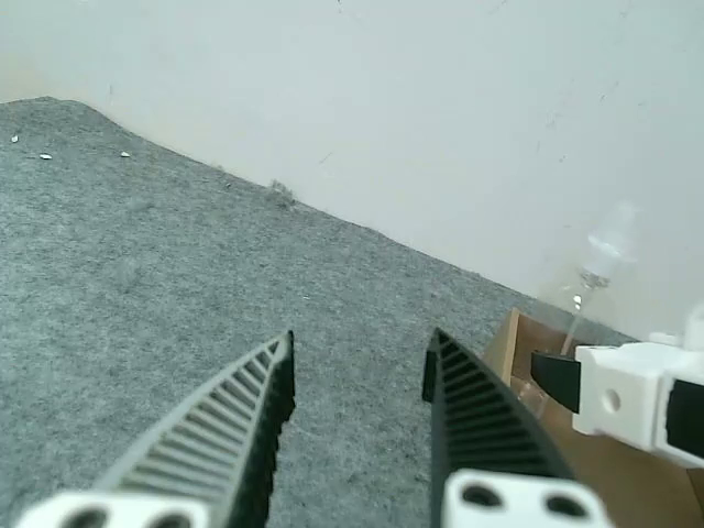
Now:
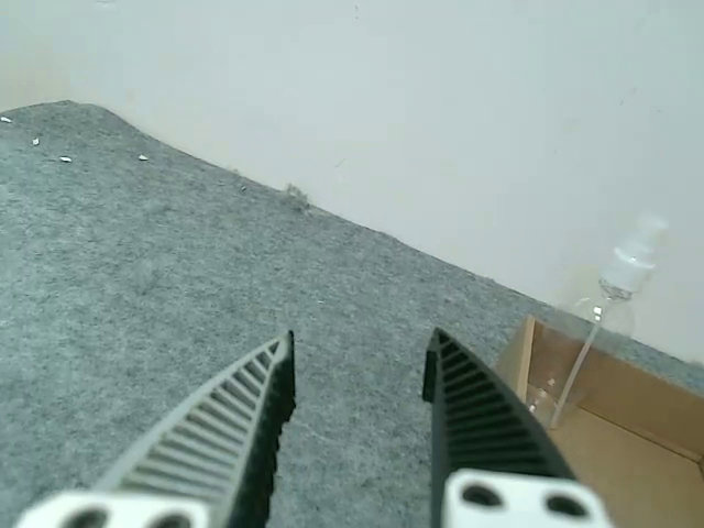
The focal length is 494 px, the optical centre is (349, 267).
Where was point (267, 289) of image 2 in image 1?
[252, 286]
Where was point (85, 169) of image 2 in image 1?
[65, 167]
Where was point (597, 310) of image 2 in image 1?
[577, 299]
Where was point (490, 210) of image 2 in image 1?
[474, 204]
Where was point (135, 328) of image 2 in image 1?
[118, 327]
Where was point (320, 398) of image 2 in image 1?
[306, 394]
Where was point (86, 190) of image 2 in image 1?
[67, 188]
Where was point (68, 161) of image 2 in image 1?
[48, 158]
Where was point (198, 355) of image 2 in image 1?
[182, 353]
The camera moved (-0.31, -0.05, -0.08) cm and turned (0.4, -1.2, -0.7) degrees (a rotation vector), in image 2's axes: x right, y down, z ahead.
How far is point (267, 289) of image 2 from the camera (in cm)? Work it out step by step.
Match in image 1: (252, 286)
Lens distortion: small
Corrected for the turn = (252, 286) rotated by (-0.4, 1.2, 0.7) degrees = (262, 288)
Shift in x = 262 − 267 = -5 px, too small to triangulate
Depth by eye ≈ 38.6 cm
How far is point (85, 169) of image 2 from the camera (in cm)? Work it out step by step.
Match in image 1: (65, 167)
Lens distortion: small
Corrected for the turn = (65, 167) rotated by (-0.4, 1.2, 0.7) degrees = (80, 168)
Shift in x = 80 − 85 = -5 px, too small to triangulate
Depth by eye ≈ 47.4 cm
